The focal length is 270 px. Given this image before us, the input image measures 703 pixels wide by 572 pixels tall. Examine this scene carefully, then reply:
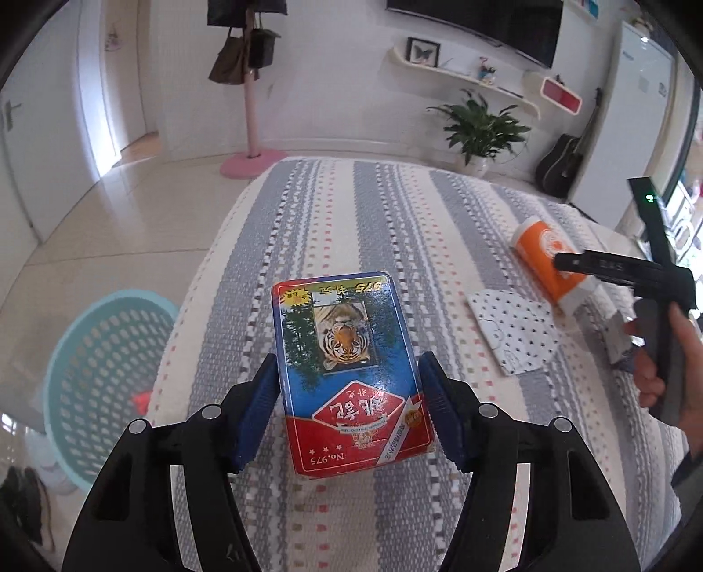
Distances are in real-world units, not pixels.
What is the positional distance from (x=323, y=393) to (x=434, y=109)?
66.04 inches

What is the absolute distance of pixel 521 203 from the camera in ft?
1.302

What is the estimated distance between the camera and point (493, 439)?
6.2 cm

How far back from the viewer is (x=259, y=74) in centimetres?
105.3

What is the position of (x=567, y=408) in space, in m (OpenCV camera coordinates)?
(0.190, 0.103, 0.166)

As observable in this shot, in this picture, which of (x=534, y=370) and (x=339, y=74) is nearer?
(x=534, y=370)

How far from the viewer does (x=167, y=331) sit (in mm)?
309

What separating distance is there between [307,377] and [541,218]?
0.464 metres

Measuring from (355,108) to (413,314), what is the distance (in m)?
1.484

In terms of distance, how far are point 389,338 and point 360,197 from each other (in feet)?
0.828

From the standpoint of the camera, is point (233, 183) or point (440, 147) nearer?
point (233, 183)

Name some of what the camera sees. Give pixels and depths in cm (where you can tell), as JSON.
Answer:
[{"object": "pale blue mesh basket", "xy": [105, 378]}, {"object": "card box", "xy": [352, 374], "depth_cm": 10.9}, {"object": "dotted white paper", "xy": [514, 330], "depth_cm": 21.0}, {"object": "tabletop", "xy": [396, 211], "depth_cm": 31.8}]

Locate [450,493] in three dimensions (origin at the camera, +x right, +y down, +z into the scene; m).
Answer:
(0.062, 0.128, 0.128)

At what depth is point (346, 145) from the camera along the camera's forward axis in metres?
1.441

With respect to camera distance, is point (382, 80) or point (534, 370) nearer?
point (534, 370)

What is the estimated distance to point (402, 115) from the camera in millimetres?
1313

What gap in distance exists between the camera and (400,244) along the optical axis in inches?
10.85

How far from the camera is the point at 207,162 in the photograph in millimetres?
1306
